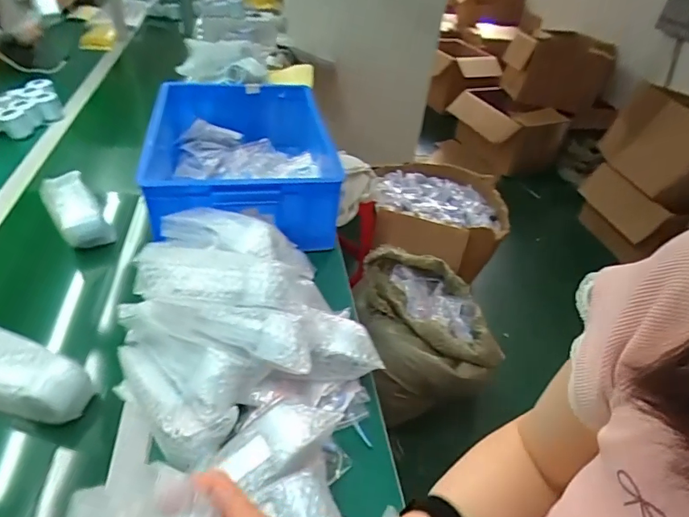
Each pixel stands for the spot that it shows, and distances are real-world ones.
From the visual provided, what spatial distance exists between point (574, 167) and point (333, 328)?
6.822 feet

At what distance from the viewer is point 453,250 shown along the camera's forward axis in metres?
1.616

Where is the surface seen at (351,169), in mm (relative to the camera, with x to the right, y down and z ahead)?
(22, -255, 1299)

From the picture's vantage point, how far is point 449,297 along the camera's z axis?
1348 mm

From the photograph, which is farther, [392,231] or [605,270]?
[392,231]

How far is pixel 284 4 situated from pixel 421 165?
957 millimetres

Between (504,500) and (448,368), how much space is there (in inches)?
33.20

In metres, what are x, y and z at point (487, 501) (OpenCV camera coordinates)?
(0.107, 0.181, 0.337)

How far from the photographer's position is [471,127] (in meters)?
2.624

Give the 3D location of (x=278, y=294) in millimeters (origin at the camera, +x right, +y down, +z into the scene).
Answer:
(-84, 45, 576)

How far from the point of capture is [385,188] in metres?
1.752

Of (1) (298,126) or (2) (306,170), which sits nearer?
(2) (306,170)

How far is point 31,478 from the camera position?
0.872m

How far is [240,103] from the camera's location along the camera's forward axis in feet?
3.642

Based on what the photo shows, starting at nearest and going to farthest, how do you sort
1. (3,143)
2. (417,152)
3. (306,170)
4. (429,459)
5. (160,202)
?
(160,202)
(306,170)
(3,143)
(429,459)
(417,152)

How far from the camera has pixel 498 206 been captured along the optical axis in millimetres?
1804

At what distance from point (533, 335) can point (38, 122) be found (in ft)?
5.442

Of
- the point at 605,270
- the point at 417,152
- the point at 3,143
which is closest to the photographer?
the point at 605,270

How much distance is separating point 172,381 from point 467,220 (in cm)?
135.5

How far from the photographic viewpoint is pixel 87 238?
0.814 metres

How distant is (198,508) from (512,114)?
2643 millimetres

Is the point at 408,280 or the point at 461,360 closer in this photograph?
the point at 461,360

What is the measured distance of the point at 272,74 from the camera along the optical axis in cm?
149.4
